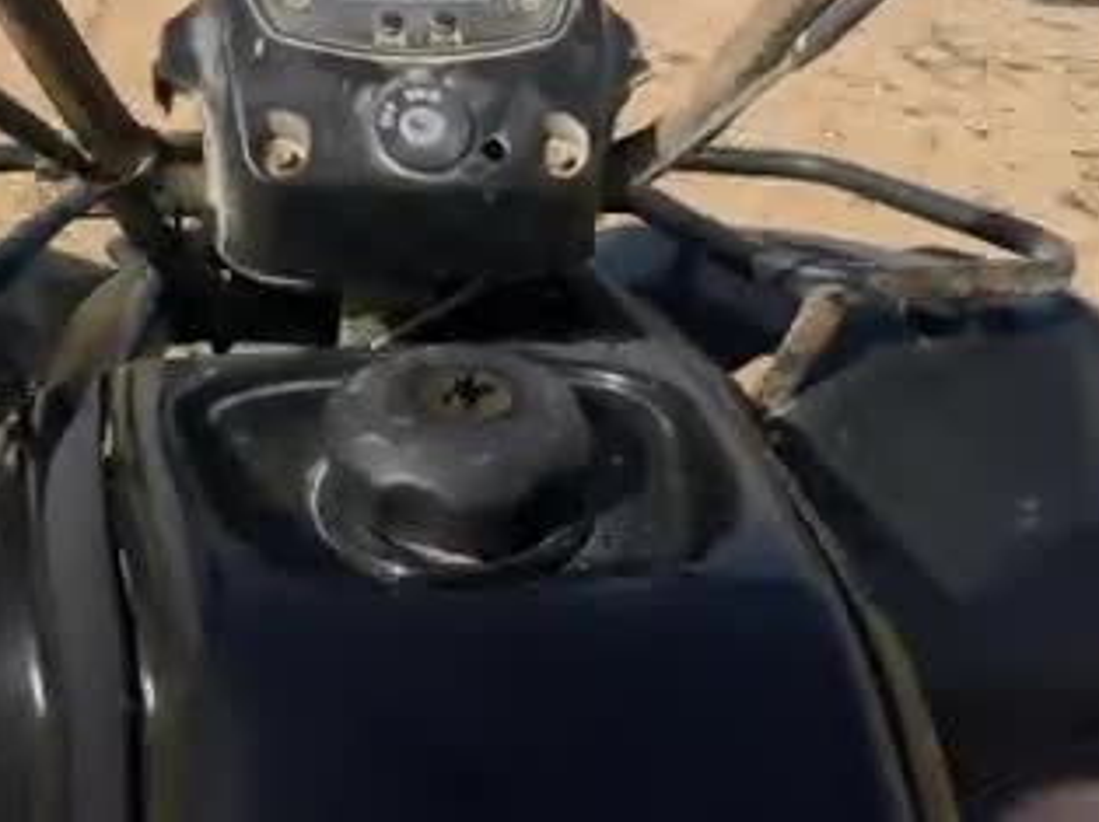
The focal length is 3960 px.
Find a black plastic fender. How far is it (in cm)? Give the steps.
Location: (999, 526)
Endpoints: (932, 316), (1079, 774)
Apparent size = √((1079 − 932)² + (774 − 316)²) = 481 px
Physical size ≈ 19.4 cm
Distance from the camera = focal length × physical size / apparent size = 3960 × 19.4 / 481 = 159.7 cm
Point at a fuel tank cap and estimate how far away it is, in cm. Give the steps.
Location: (453, 463)
Endpoints: (323, 470), (593, 456)
Apparent size = √((593 − 323)² + (470 − 456)²) = 270 px
Physical size ≈ 8.9 cm
Distance from the camera = focal length × physical size / apparent size = 3960 × 8.9 / 270 = 130.5 cm
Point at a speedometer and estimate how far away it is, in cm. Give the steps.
Location: (400, 82)
Endpoints: (155, 68), (621, 96)
Apparent size = √((621 − 155)² + (96 − 68)²) = 467 px
Physical size ≈ 18.1 cm
Distance from the camera = focal length × physical size / apparent size = 3960 × 18.1 / 467 = 153.5 cm
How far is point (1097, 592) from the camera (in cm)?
159.7
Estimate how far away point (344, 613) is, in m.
1.266
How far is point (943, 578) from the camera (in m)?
1.567
